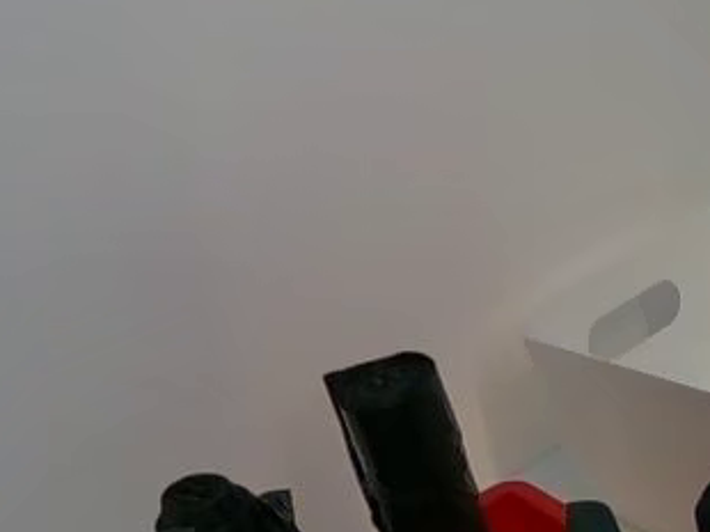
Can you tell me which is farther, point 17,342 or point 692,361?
point 692,361

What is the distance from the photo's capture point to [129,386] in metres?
0.456

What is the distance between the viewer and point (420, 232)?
0.519 m

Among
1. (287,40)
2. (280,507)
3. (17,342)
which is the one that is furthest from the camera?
(287,40)

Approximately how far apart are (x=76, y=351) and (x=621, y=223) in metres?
0.349

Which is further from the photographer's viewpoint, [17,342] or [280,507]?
[17,342]

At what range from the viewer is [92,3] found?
421 mm

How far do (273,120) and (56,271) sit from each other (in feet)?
0.438

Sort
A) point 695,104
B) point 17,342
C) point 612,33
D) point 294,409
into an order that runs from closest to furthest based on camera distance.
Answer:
1. point 17,342
2. point 294,409
3. point 612,33
4. point 695,104

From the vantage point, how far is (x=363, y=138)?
493mm

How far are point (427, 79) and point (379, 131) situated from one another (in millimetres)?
42

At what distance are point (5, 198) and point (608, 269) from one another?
1.130 ft

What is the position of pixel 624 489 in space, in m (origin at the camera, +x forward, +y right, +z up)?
(0.479, 0.142, -0.118)

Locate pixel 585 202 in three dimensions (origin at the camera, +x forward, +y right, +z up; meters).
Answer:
(0.570, 0.145, 0.040)

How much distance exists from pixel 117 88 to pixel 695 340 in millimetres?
386

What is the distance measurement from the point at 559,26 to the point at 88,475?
0.368m

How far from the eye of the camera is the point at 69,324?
1.438 ft

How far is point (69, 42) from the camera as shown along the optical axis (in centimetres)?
41.9

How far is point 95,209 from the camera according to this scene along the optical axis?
0.436 meters

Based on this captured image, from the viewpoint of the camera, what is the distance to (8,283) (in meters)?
0.422

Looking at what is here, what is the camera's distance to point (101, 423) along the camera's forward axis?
45.2cm

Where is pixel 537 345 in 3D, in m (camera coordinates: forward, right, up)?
(0.481, 0.096, -0.042)

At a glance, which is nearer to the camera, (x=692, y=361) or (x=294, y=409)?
(x=294, y=409)
